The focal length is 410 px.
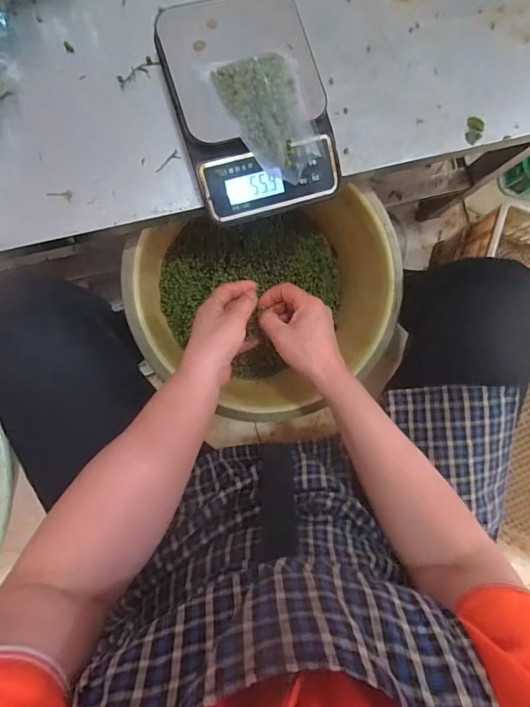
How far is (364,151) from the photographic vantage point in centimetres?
47.2

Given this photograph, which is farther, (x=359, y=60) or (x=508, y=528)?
(x=508, y=528)

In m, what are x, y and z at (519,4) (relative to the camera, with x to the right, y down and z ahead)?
(0.318, -0.437, 0.490)

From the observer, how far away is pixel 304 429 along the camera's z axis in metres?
0.902

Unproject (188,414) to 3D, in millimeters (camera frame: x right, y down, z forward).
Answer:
(-71, 56, 392)

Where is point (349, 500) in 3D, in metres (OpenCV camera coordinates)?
(0.084, 0.144, 0.413)

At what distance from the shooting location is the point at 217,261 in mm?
648

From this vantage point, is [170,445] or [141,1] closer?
[170,445]

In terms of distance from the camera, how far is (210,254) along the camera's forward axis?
2.126 feet

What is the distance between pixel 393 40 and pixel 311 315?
0.352m

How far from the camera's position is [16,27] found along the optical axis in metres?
0.450

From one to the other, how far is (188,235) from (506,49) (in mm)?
489

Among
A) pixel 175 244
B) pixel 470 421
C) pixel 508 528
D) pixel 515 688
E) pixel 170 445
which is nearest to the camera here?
pixel 515 688

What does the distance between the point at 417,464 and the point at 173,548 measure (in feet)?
0.809

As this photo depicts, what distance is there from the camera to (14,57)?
448 millimetres

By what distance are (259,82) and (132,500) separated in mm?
389

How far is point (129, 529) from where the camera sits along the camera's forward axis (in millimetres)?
353

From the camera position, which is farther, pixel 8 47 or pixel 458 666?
pixel 8 47

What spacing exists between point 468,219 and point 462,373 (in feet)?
2.305

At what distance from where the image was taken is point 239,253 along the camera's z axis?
0.659m

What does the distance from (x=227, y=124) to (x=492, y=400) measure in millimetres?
383

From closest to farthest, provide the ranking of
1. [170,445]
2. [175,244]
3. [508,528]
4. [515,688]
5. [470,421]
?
1. [515,688]
2. [170,445]
3. [470,421]
4. [175,244]
5. [508,528]

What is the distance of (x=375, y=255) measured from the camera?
595mm
